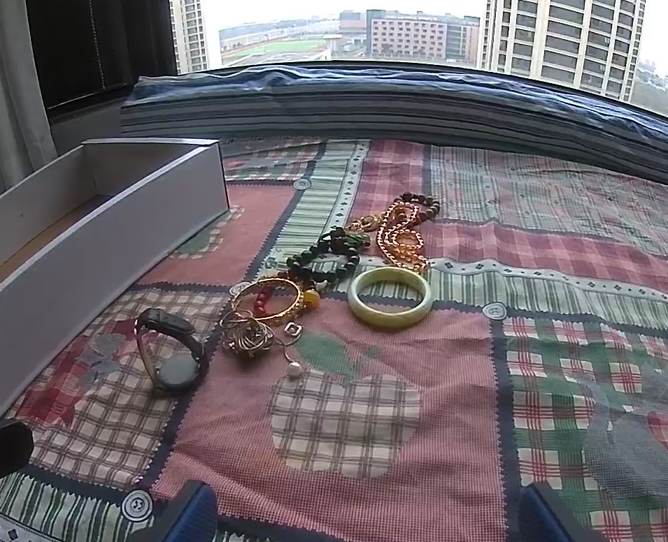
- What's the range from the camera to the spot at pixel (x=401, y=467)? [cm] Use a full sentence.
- In this image, the depth of the spot at pixel (x=401, y=467) is roughly 25.8 cm.
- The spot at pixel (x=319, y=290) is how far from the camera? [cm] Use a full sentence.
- Looking through the camera, the spot at pixel (x=319, y=290) is about 42.0 cm away.
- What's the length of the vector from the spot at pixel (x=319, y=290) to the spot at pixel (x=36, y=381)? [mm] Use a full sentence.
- The segment joining the spot at pixel (x=319, y=290) and the spot at pixel (x=36, y=381) has a length of 300 mm.
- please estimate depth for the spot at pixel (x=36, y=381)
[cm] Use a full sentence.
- In this image, the depth of the spot at pixel (x=36, y=381) is roughly 33.8 cm.
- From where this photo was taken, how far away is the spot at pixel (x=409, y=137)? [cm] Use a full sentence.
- The camera is separated from the spot at pixel (x=409, y=137) by 73.5 cm.
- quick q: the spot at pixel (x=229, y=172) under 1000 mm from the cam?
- Yes
